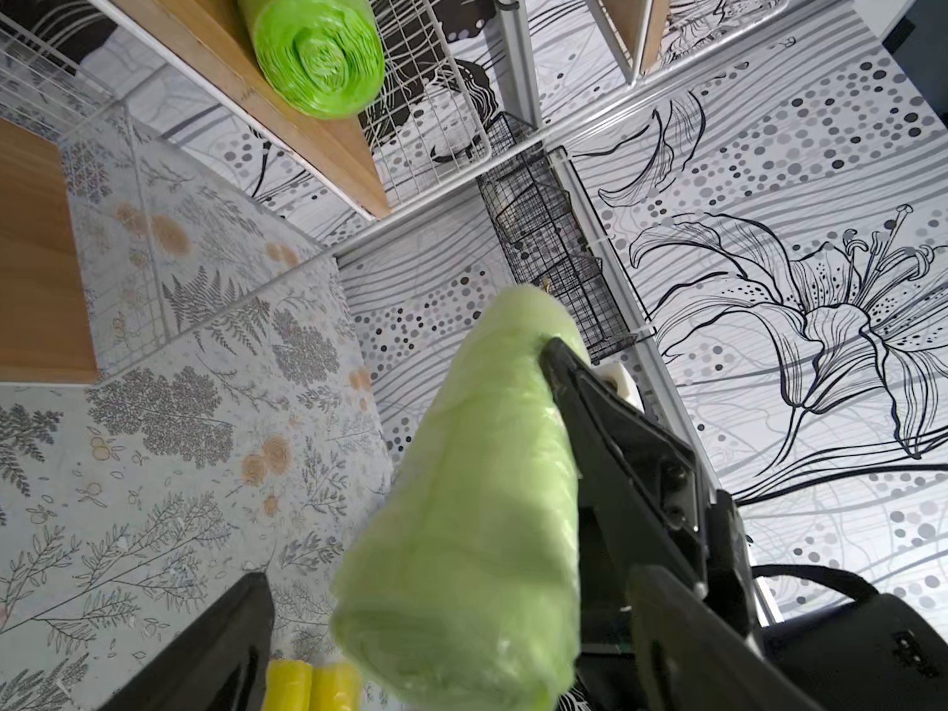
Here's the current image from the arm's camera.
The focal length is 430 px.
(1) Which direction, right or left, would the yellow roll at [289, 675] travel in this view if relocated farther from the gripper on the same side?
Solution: left
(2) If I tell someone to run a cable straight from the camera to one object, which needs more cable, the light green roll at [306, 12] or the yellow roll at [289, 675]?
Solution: the yellow roll
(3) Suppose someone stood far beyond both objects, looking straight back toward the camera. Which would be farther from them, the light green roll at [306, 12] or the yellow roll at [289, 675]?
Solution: the light green roll
